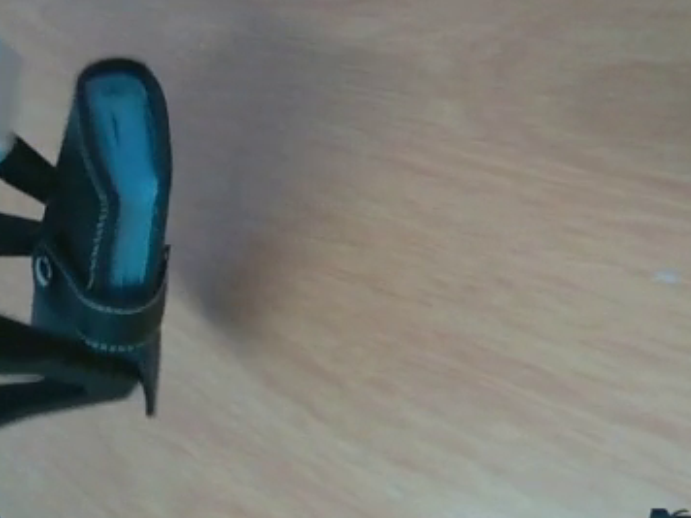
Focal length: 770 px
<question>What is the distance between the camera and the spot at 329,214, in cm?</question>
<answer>27.8 cm</answer>
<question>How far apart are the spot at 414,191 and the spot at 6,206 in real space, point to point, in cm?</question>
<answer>27.2 cm</answer>
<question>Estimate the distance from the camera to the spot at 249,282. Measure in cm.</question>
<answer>30.0 cm</answer>
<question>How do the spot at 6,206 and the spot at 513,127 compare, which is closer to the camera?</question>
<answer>the spot at 513,127</answer>
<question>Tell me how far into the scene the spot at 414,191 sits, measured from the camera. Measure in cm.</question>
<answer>25.5 cm</answer>
